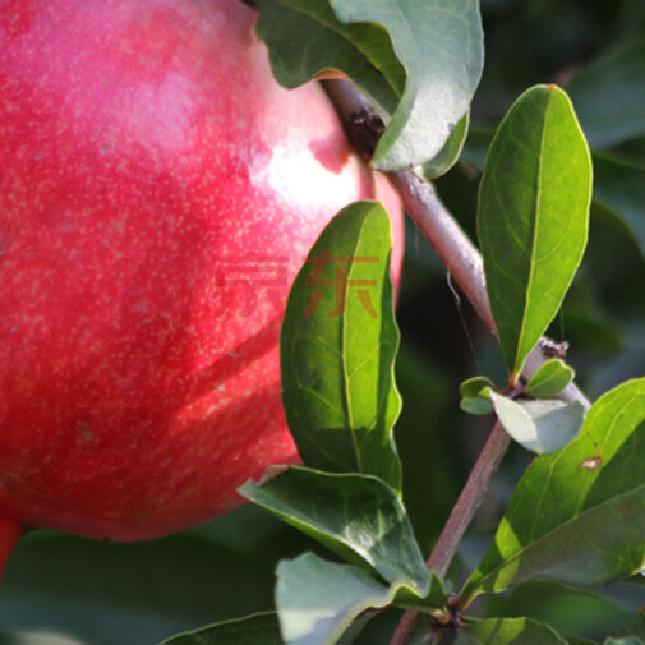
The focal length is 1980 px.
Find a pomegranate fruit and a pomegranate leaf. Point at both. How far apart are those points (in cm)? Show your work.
Pomegranate fruit: pixel (37, 259), depth: about 26.5 cm
Pomegranate leaf: pixel (533, 216), depth: about 26.5 cm
Gap across the image: about 6.7 cm
Depth gap = 26.5 - 26.5 = 0.0 cm
Distance = sqrt(gap across the image^2 + depth gap^2) = sqrt(6.7^2 + 0.0^2) = 6.7 cm
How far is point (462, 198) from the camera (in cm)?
36.9
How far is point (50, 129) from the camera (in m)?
0.27
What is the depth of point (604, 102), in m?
0.38
